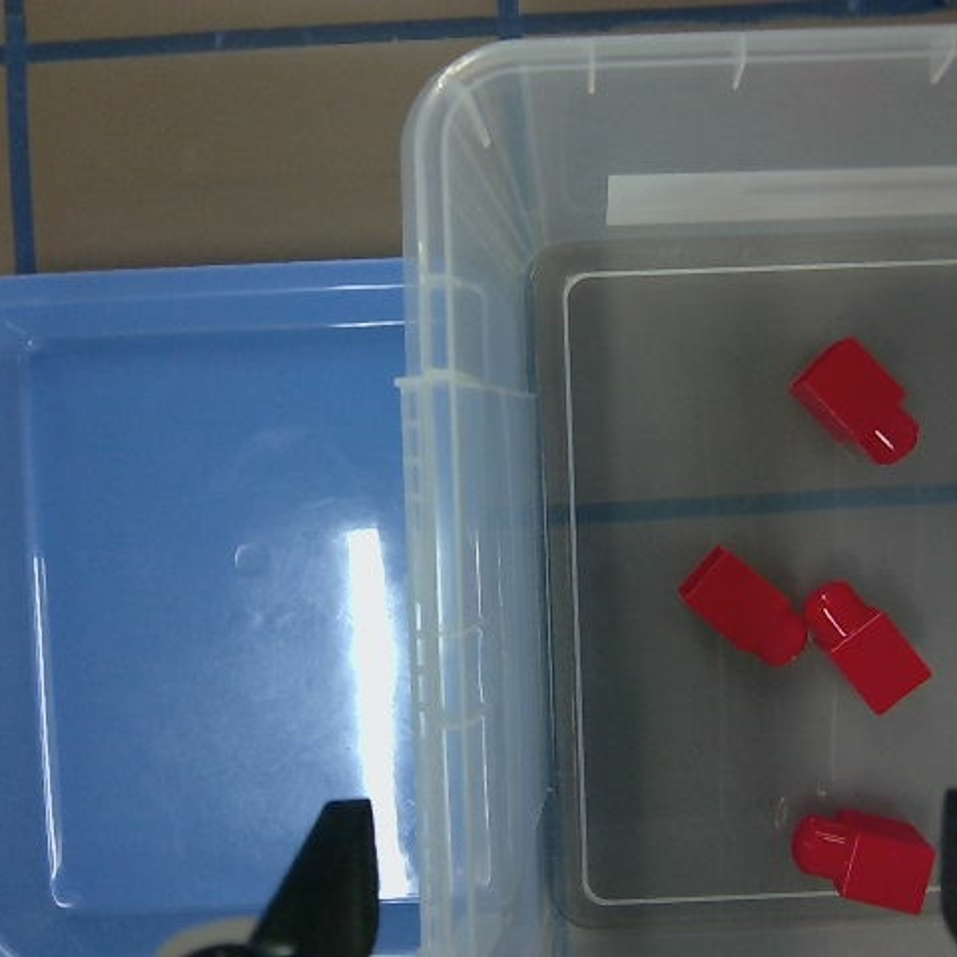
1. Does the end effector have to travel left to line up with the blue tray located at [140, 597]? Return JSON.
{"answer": true}
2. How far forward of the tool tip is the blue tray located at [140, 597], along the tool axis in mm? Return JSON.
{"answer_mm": 271}
